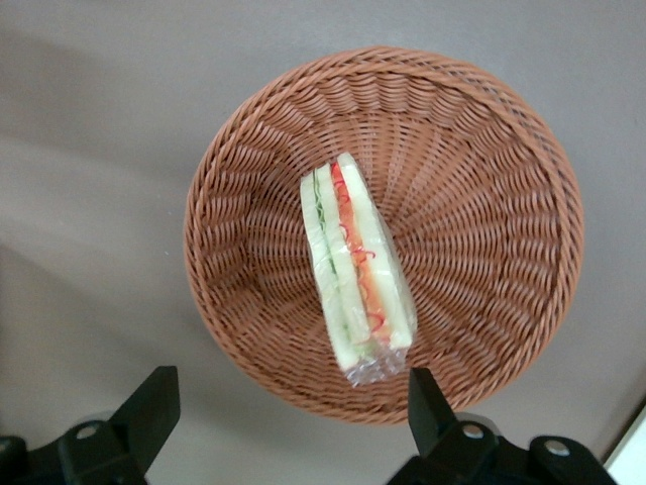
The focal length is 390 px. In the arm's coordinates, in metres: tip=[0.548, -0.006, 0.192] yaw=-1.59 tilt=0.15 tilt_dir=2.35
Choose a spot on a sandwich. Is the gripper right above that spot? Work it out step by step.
Sandwich: pixel (356, 268)
Where the gripper would land: (320, 291)
Offset right in the picture ~ 0.023 m
Offset up in the picture ~ 0.015 m
Picture right, in the arm's axes = (cos(yaw), sin(yaw)) = (cos(-1.59), sin(-1.59)) = (-0.019, -1.000)
Picture up, in the arm's axes = (-sin(yaw), cos(yaw)) = (1.000, -0.019)
Move = offset right * picture right + offset up * picture up = 0.023 * (-0.019, -1.000) + 0.015 * (1.000, -0.019) = (0.015, -0.023) m
Goal = tip + move = (0.548, -0.006) + (0.015, -0.023) = (0.563, -0.029) m
Distance to move = sqrt(0.015**2 + (-0.023)**2) = 0.027 m
Lined up (within 0.02 m)? 0.027 >= 0.02, so no
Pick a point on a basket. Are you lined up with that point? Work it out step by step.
Basket: pixel (485, 153)
Where the gripper would land: (320, 291)
Offset right in the picture ~ 0.117 m
Offset up in the picture ~ 0.082 m
Picture right, in the arm's axes = (cos(yaw), sin(yaw)) = (cos(-1.59), sin(-1.59)) = (-0.019, -1.000)
Picture up, in the arm's axes = (-sin(yaw), cos(yaw)) = (1.000, -0.019)
Move = offset right * picture right + offset up * picture up = 0.117 * (-0.019, -1.000) + 0.082 * (1.000, -0.019) = (0.080, -0.119) m
Goal = tip + move = (0.548, -0.006) + (0.080, -0.119) = (0.628, -0.125) m
Distance to move = sqrt(0.080**2 + (-0.119)**2) = 0.143 m
Lined up (within 0.02 m)? 0.143 >= 0.02, so no
